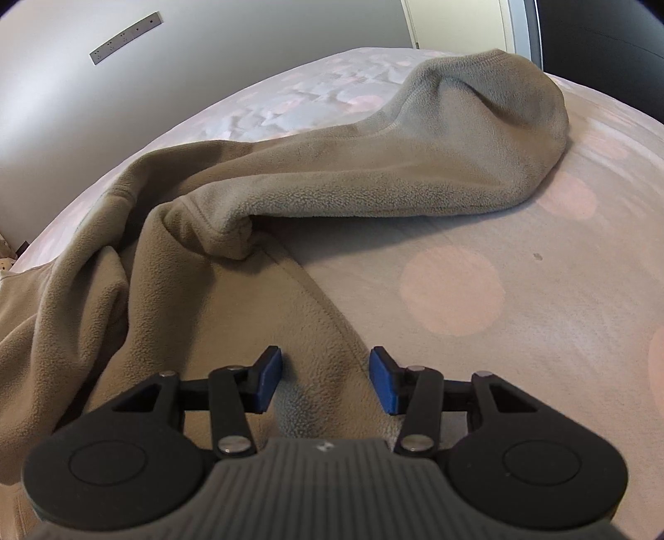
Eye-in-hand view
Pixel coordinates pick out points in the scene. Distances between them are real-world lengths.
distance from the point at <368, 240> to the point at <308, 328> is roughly 8 centimetres
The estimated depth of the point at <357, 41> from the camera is 149 centimetres.
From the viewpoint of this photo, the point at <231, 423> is 7 centimetres away.
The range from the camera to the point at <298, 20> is 128 centimetres.
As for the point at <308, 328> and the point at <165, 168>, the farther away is the point at <165, 168>.
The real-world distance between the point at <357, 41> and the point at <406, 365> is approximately 202 centimetres.
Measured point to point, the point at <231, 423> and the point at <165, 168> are 32 centimetres apart.
